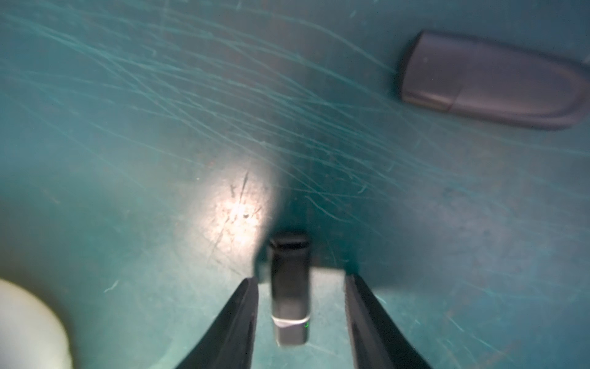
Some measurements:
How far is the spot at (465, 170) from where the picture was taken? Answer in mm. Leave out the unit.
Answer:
76
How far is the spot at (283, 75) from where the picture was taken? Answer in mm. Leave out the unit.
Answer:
71
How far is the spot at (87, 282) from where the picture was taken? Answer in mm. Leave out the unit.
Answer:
113
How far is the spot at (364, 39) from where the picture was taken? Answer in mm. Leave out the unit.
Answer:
66
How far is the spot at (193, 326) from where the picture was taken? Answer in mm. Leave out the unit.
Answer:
117
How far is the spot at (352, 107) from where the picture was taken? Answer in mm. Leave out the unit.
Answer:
73
